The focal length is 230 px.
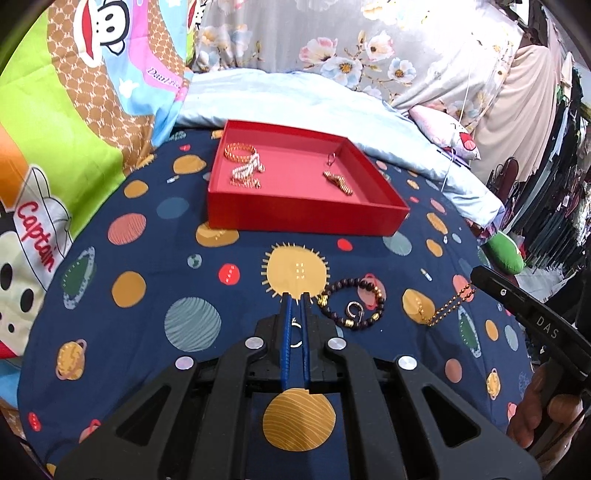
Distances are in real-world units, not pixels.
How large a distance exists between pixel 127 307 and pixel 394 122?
1184 millimetres

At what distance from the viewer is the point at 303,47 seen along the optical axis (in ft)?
2.771

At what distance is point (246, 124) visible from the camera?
369 millimetres

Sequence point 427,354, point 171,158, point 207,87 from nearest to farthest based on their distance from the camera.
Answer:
point 427,354 → point 171,158 → point 207,87

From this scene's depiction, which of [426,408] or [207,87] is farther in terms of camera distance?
[207,87]

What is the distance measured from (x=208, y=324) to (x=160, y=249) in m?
0.093

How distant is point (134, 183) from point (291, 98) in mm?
611

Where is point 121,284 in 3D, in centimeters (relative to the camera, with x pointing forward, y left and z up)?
(15.9, 15.7, -4.0)

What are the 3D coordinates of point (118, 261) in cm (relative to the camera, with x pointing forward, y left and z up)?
(17.2, 17.3, -2.1)

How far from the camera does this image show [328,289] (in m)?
0.215

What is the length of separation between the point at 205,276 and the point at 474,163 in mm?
1588

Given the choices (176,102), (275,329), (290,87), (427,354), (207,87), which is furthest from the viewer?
(290,87)

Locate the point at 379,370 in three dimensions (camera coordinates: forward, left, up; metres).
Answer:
(0.068, -0.030, -0.047)

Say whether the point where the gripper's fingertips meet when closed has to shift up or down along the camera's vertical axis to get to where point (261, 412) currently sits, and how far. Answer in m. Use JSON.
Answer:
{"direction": "down", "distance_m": 0.086}

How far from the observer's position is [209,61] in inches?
33.29

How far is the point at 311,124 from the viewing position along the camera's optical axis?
0.477 meters

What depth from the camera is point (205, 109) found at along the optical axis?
0.414 m

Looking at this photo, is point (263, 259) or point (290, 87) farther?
point (290, 87)

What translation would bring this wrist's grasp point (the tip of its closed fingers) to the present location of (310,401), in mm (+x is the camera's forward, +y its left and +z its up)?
(8, -11, -85)

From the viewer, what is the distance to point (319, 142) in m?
0.421

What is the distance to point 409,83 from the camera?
3.096 feet

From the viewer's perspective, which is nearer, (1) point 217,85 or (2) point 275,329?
(2) point 275,329

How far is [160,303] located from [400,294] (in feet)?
0.799

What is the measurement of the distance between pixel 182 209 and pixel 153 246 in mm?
62

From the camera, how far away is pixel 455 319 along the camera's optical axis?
0.223 m

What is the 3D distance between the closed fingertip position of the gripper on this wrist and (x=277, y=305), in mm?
68

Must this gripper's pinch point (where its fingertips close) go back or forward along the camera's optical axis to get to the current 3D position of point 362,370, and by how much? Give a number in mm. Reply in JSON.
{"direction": "back", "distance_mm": 69}
